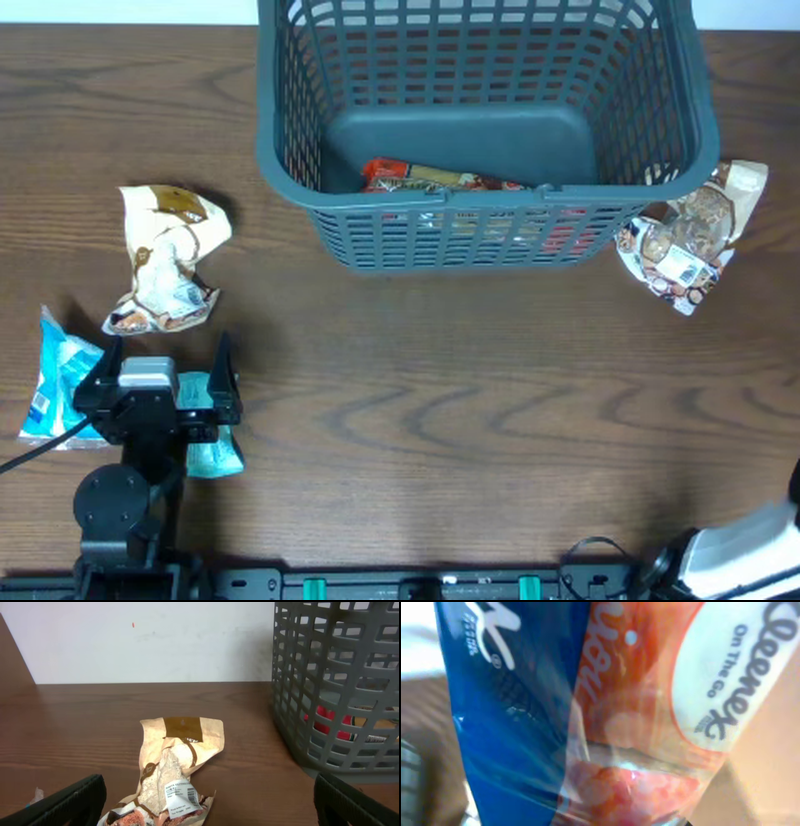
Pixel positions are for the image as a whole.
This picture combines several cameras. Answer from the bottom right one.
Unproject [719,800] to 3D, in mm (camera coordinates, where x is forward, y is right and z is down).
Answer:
(392, 237, 172)

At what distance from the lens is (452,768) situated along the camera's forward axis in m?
0.37

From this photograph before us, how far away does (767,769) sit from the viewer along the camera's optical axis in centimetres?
42.7

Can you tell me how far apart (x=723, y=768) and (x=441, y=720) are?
58.6 centimetres

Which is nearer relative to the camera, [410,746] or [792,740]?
[410,746]

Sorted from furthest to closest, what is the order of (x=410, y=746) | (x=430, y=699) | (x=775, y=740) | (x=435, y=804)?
(x=775, y=740)
(x=430, y=699)
(x=410, y=746)
(x=435, y=804)

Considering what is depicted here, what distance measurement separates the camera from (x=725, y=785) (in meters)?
0.41

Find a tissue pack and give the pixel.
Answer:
(607, 714)

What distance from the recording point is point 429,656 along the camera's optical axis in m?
0.41

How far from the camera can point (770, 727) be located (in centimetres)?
45.3

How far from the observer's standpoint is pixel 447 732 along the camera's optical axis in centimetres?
39.4

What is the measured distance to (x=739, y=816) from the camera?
38.4 centimetres

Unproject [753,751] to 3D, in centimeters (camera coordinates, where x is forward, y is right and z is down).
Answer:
(43.9, 33.8, 8.6)

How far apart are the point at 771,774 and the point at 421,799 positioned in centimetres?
66.7

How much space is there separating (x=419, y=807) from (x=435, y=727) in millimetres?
145

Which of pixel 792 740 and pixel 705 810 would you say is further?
pixel 792 740

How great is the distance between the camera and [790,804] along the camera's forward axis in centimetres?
40.2

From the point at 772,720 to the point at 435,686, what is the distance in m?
0.75
